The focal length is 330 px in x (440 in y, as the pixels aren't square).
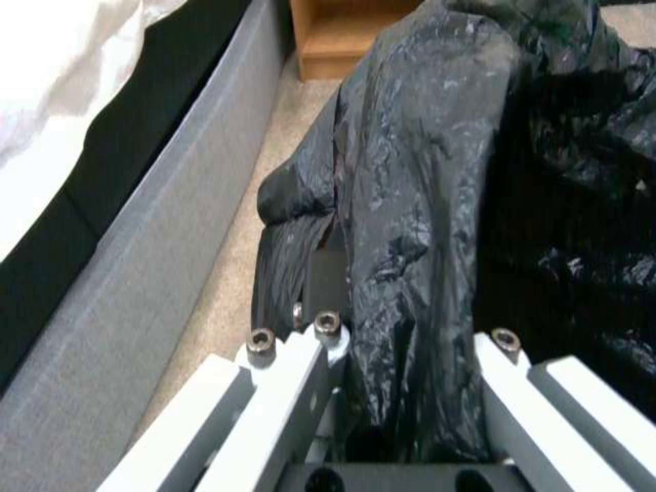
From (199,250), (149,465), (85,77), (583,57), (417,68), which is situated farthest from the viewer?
(199,250)

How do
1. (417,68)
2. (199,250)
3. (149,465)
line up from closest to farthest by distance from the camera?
(149,465), (417,68), (199,250)

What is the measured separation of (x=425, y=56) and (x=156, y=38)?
1.811 feet

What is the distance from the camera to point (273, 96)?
3.008 ft

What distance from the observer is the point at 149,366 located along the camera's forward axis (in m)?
0.50

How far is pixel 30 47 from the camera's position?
26.6 centimetres

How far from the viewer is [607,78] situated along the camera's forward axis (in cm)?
13.3

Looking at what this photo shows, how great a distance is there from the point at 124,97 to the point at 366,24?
2.475 feet

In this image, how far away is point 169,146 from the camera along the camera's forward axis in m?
0.56

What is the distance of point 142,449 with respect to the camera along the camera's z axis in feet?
0.21

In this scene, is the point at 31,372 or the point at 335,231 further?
the point at 31,372

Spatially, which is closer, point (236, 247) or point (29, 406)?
point (29, 406)

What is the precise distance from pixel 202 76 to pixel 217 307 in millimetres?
345

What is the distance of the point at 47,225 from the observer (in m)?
0.38

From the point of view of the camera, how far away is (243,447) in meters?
0.06

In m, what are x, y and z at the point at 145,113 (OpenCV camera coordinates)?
(-0.280, -0.150, 0.511)

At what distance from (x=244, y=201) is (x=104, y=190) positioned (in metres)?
0.32

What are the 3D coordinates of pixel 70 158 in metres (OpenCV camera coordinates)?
(-0.241, -0.060, 0.312)

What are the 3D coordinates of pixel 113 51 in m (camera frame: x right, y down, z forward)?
(-0.236, -0.159, 0.367)

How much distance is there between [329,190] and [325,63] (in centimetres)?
91.9

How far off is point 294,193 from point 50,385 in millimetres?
389

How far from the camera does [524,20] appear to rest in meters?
0.12
